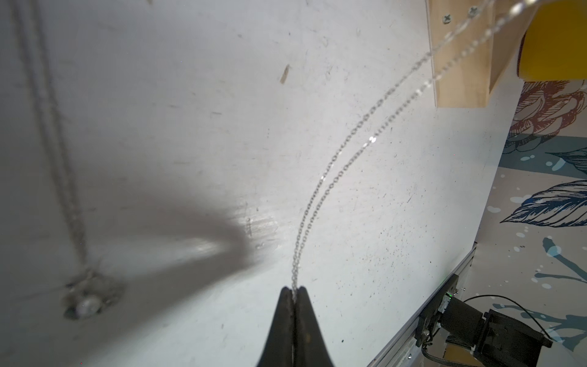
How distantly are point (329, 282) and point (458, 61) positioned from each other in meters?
0.195

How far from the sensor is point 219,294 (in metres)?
0.101

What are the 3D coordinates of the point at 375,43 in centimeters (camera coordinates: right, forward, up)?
(5.2, 12.7, 7.8)

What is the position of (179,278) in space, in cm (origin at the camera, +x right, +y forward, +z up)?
(-4.7, 8.7, -3.9)

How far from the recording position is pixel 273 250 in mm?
115

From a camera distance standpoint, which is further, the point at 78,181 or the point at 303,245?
the point at 303,245

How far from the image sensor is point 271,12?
83 mm

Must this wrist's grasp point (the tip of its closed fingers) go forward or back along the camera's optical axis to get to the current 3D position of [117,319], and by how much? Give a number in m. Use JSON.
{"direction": "back", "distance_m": 0.019}

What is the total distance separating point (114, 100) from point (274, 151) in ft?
0.194

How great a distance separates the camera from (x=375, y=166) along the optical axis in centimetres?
16.0

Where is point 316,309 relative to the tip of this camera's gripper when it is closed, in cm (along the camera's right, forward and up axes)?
(1.9, 6.2, -4.2)

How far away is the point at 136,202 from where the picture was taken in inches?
2.79

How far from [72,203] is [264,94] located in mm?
73

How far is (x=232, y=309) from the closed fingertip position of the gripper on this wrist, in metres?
0.036

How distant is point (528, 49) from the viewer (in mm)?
361

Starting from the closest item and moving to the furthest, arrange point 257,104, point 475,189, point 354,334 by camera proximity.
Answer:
point 257,104 → point 354,334 → point 475,189

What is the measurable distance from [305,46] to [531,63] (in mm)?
522

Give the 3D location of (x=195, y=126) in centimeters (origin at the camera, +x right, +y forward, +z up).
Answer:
(-3.6, 7.6, 1.8)

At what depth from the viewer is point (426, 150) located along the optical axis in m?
0.214

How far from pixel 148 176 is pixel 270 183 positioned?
1.98 inches

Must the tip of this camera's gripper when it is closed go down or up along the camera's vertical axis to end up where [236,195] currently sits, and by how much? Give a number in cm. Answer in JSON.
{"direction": "up", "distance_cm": 4.4}

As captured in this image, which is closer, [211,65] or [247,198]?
[211,65]

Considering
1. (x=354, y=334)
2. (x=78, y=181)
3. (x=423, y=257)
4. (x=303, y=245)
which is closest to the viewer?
(x=78, y=181)

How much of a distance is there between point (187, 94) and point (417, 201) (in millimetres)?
247

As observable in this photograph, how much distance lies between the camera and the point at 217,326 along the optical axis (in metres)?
0.104

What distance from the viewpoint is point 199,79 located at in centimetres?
7.3

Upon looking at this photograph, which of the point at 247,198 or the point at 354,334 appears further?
the point at 354,334
